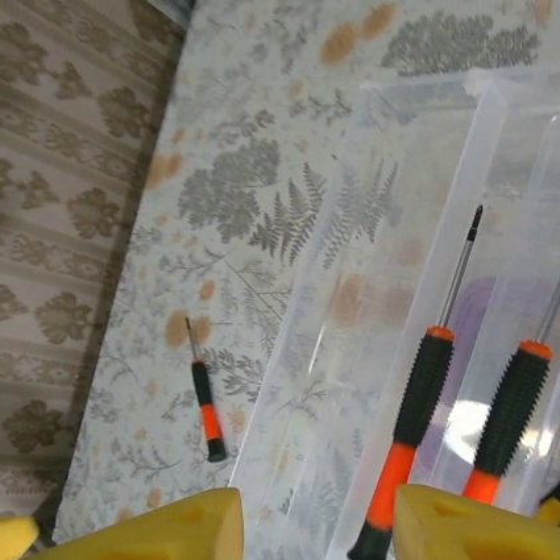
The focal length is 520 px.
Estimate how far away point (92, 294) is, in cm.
67.9
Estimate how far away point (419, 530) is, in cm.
7.4
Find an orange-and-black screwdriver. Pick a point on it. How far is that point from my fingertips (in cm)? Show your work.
Where the fingertips would meet: pixel (318, 511), depth: about 9.3 cm
Orange-and-black screwdriver: pixel (368, 554), depth: about 19.1 cm
Forward = object depth - fingertip depth = 19.1 - 9.3 = 9.8 cm
Right of the fingertips: about 2.0 cm
Down from the fingertips: about 5.3 cm
Straight-line distance = sqrt(forward^2 + right^2 + down^2) = sqrt(9.8^2 + 2.0^2 + 5.3^2) = 11.3 cm
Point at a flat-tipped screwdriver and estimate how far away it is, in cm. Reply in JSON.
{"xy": [212, 434], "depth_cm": 43.2}
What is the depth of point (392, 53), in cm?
40.5
